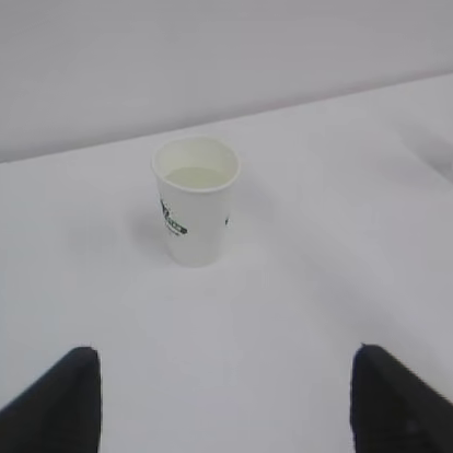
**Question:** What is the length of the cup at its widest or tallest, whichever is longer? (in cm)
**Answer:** 12.7

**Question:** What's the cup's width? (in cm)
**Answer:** 6.6

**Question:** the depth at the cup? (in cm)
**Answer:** 54.4

